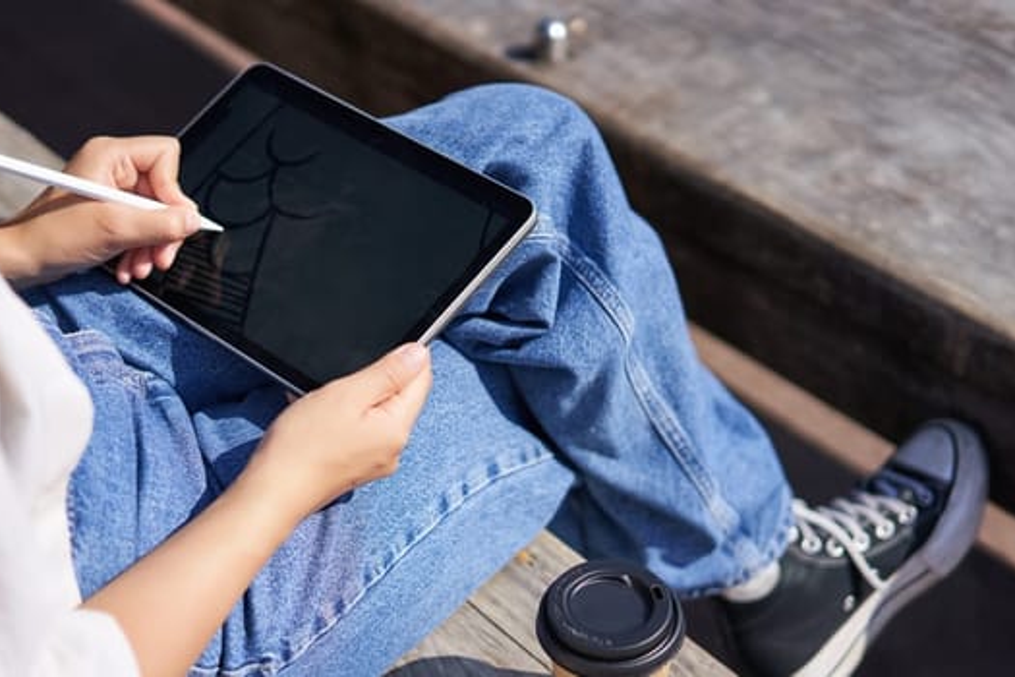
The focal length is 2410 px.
Q: For this image, determine the depth of the surface at (621, 29).
A: 6.5 ft
Q: Guess how far the surface at (770, 68) is from the lens.
A: 6.3 ft
Q: Estimate the camera's range to the digital tablet at (327, 231).
A: 4.9 ft
Q: I need to know: is the surface at (196, 323) nearer the camera than the surface at (818, 289) is? Answer yes or no.
A: yes
Q: From where this photo was taken, how far away is the stylus pen at (70, 182)?
A: 4.6 ft
Q: How far would I have to move to get from the digital tablet at (327, 231) to the stylus pen at (70, 182) in a straight line?
A: 0.6 ft
Q: The surface at (818, 289) to the surface at (770, 68), how far?
A: 0.8 ft
